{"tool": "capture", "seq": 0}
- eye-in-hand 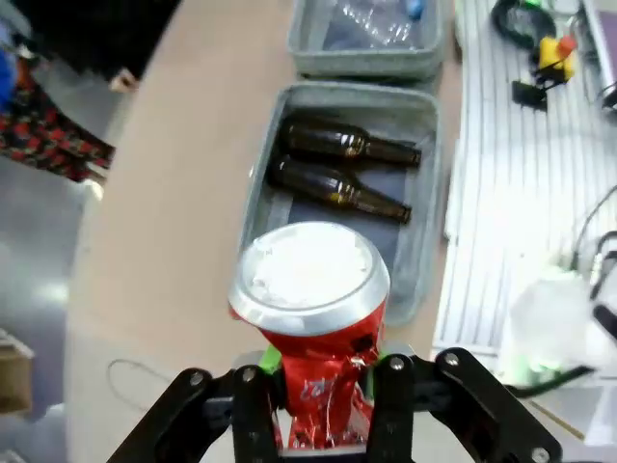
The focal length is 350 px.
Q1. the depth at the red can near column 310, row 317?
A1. ~0.095m

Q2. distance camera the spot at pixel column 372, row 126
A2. ~0.487m

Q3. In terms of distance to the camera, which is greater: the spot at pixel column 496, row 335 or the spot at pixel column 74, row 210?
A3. The spot at pixel column 74, row 210

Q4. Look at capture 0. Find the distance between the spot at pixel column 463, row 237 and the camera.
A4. ~0.570m

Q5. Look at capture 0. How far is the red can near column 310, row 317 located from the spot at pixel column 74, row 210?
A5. ~1.998m

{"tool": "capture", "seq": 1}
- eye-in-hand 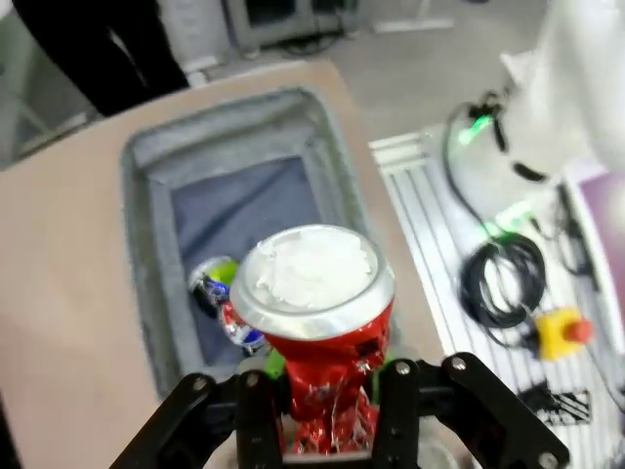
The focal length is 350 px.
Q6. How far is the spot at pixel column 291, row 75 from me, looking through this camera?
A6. ~0.445m

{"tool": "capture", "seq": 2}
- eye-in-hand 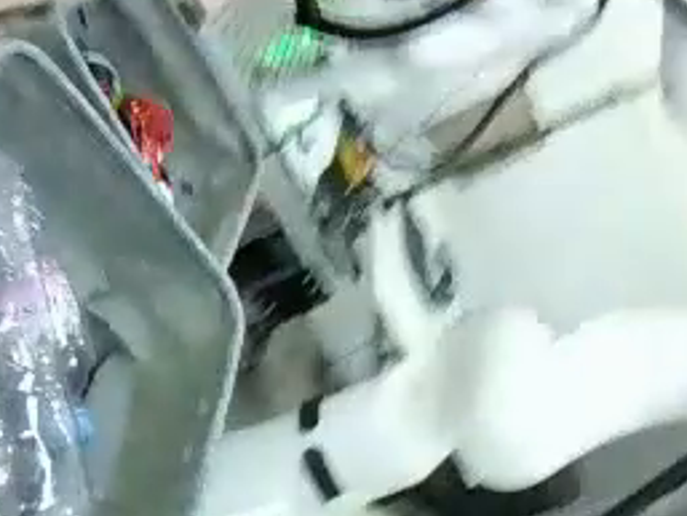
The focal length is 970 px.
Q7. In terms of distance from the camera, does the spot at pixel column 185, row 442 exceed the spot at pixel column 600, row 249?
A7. No

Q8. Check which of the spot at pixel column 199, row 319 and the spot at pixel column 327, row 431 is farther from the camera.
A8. The spot at pixel column 327, row 431

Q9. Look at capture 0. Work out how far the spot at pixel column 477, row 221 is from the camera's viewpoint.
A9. ~0.569m

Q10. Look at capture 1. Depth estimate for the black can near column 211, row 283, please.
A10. ~0.316m

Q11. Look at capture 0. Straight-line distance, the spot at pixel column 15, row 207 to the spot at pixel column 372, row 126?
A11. ~2.425m

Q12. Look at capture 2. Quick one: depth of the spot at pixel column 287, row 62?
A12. ~2.134m

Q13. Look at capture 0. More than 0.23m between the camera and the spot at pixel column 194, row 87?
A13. Yes

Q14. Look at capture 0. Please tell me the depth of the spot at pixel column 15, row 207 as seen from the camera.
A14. ~1.757m

